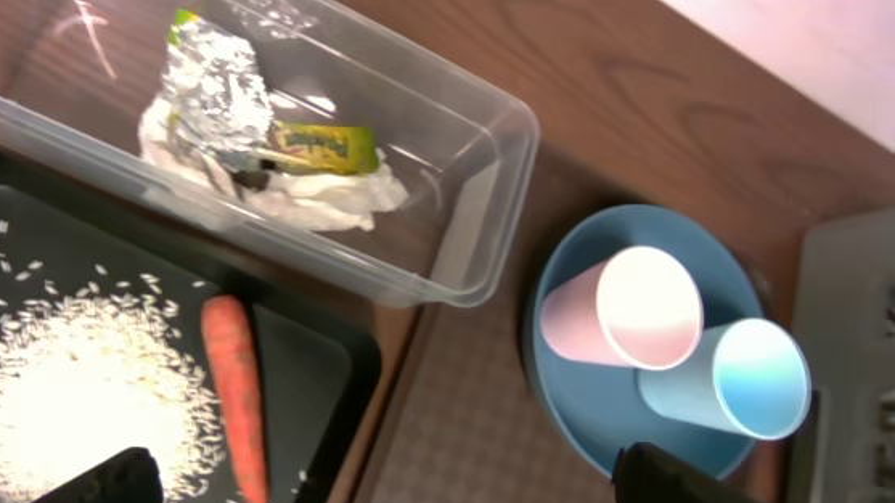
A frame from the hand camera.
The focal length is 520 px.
On a round trip from its current spot to the light blue plastic cup and back, does the gripper's return leg head left in the camera view? -> Yes
To get the light blue plastic cup more centred, should the arm rotate the camera a bit right? -> Yes
I want a half-size crop that excludes the part of the big round blue plate at (608,421). Which half do I discard, right or left? -> Right
